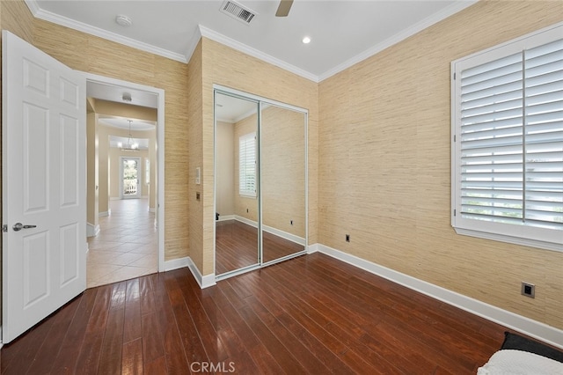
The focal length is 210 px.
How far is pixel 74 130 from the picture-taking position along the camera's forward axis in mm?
2352

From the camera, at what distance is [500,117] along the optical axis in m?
1.95

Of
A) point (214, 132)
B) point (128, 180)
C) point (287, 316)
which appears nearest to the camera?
point (287, 316)

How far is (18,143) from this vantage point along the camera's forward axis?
1.83 metres

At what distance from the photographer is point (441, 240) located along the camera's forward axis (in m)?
2.37

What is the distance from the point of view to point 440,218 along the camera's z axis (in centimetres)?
237

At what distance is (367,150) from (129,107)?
5467 mm

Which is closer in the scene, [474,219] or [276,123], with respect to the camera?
[474,219]

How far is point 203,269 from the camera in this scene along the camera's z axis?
266cm

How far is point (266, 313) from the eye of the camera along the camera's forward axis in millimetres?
2148

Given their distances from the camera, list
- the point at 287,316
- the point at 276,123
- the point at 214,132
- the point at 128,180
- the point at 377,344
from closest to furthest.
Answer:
the point at 377,344 → the point at 287,316 → the point at 214,132 → the point at 276,123 → the point at 128,180

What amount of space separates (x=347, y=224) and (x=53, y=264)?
362cm

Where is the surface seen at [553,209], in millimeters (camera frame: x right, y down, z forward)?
(2229, 176, 1714)

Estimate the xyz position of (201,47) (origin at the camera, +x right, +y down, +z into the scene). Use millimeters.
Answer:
(-1026, -1777, 2668)

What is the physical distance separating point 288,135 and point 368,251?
2.27m

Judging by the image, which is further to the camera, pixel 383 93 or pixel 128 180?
pixel 128 180

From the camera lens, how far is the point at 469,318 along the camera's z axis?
6.79 ft

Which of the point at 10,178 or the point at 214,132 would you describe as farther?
the point at 214,132

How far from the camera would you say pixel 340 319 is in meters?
2.06

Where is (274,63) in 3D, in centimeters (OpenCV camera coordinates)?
(-12, -195, 330)

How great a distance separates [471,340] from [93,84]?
4861 millimetres

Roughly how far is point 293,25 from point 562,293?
3656mm

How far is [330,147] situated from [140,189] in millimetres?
12905
